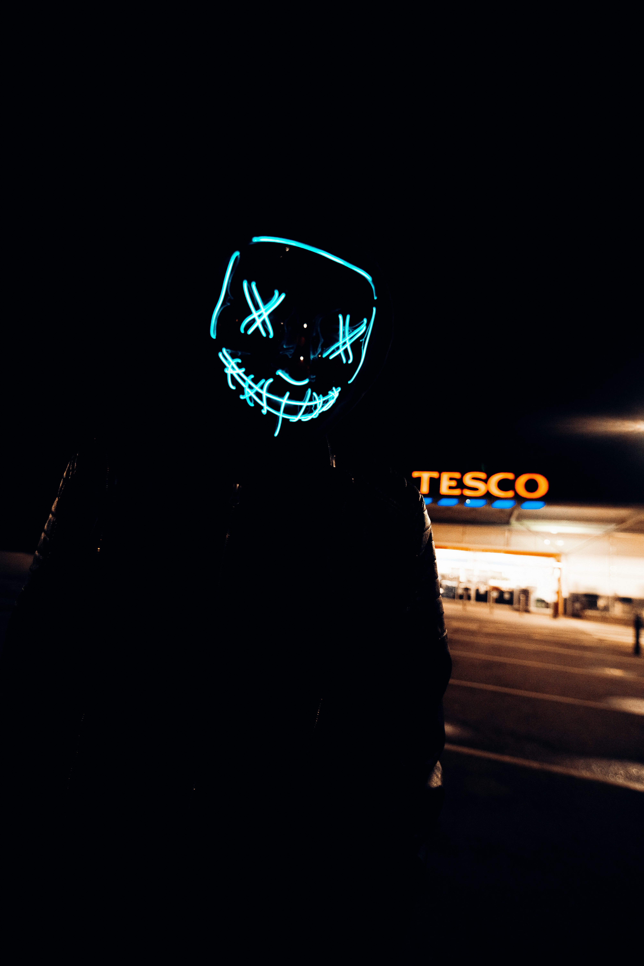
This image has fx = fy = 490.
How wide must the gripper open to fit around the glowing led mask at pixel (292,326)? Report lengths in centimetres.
16.3

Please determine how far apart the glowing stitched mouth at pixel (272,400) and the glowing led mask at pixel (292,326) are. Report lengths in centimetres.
7.5

